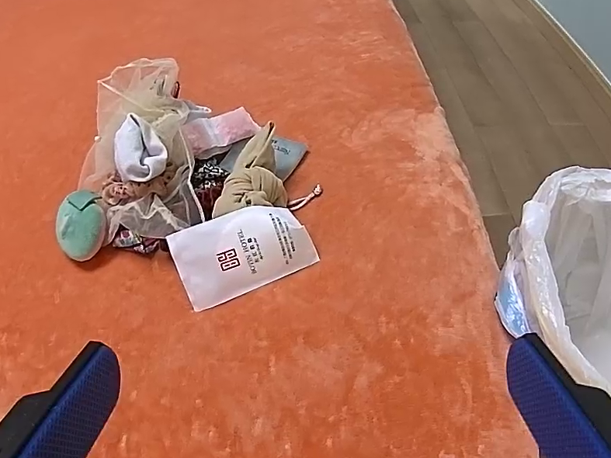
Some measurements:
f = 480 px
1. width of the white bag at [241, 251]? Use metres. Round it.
0.07 metres
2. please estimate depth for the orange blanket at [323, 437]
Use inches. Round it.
12 inches
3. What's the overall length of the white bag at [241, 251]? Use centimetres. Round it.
11 centimetres
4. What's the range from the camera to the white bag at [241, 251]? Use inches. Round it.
15 inches
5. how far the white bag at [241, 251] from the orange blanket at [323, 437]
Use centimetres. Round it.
16 centimetres
